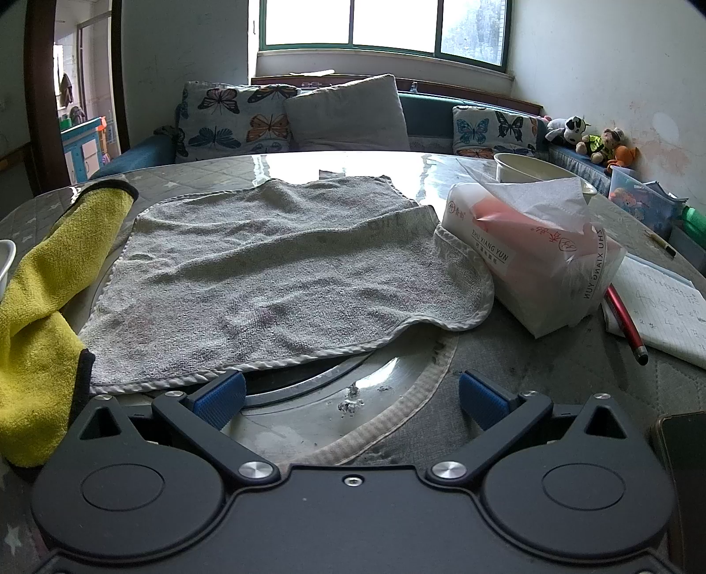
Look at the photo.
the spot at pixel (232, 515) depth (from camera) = 42 mm
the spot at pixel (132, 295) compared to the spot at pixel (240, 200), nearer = the spot at pixel (132, 295)
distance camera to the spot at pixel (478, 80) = 2139 mm
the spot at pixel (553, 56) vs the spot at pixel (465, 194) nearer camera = the spot at pixel (465, 194)
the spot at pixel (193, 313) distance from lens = 191 mm
